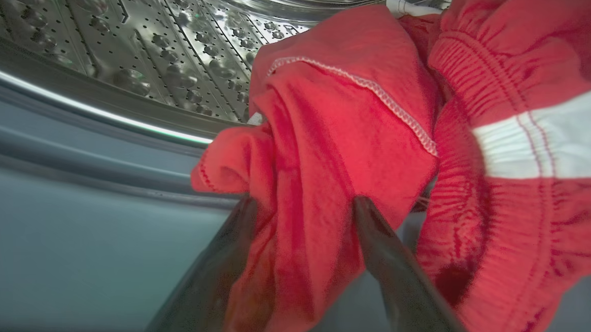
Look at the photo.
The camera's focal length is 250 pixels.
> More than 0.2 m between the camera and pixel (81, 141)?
No.
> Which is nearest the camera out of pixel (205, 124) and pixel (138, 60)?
pixel (205, 124)
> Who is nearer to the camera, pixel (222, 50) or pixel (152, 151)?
pixel (152, 151)
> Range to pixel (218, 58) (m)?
0.248
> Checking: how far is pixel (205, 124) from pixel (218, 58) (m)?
0.150
